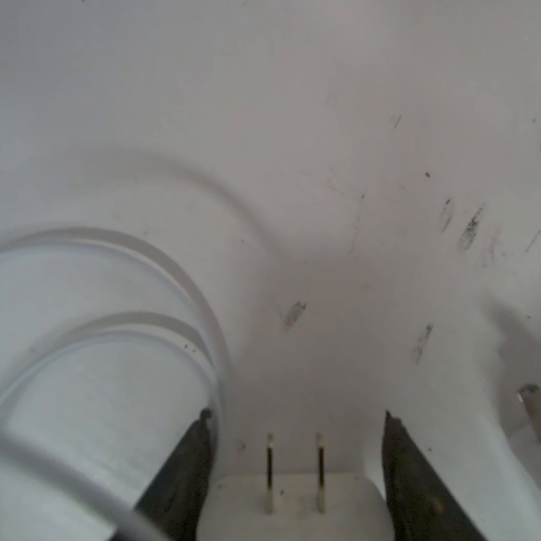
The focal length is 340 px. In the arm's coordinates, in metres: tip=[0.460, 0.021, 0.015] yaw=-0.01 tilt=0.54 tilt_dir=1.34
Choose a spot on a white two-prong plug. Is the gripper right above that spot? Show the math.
White two-prong plug: at (293, 513)
Spot straight below the gripper: (288, 428)
Offset right in the image ≈ -0.002 m
Offset up in the image ≈ -0.009 m
Image right, in the arm's axes = (cos(yaw), sin(yaw)) = (cos(-0.01), sin(-0.01)) = (1.000, -0.010)
Image up, in the arm's axes = (-sin(yaw), cos(yaw)) = (0.010, 1.000)
Move = offset right × image right + offset up × image up = -0.002 × (1.000, -0.010) + (-0.009) × (0.010, 1.000) = (-0.002, -0.009) m
Target = tip + move = (0.460, 0.021) + (-0.002, -0.009) = (0.458, 0.012) m
Distance to move = √((-0.002)² + (-0.009)²) = 0.009 m
Lined up (within 0.02 m)? 0.009 < 0.02, so yes
